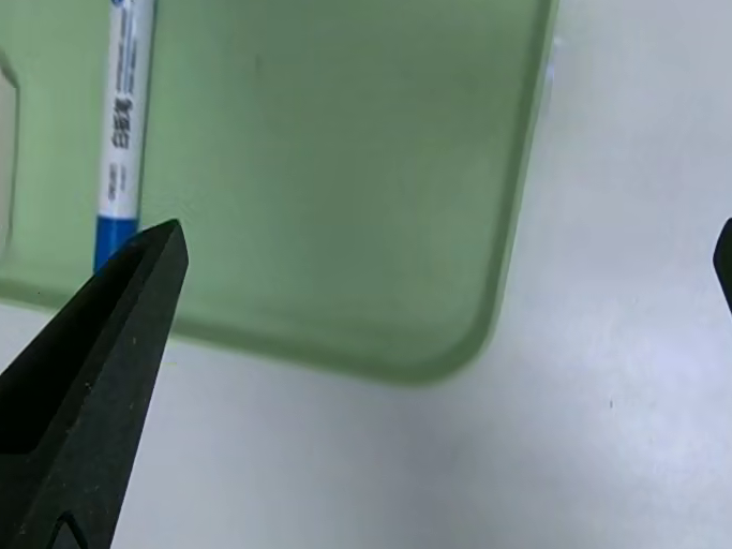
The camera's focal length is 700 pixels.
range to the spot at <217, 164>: 0.29 meters
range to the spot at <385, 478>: 0.30 meters
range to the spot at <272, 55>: 0.28 meters
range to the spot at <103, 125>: 0.28 meters
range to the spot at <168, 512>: 0.32 meters
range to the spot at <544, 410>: 0.28 meters
